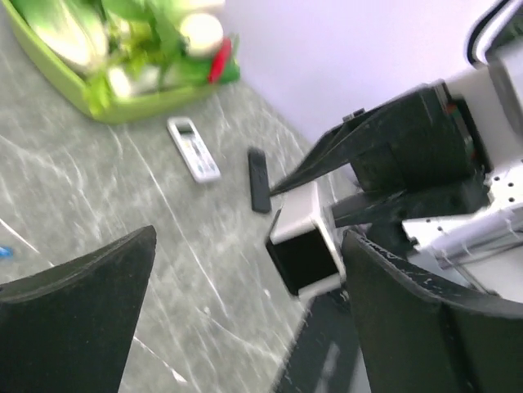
the shallow lime-green plastic tray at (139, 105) horizontal side vs hand:
left
TCP advance needed to reach the shallow lime-green plastic tray (inches):
12.9
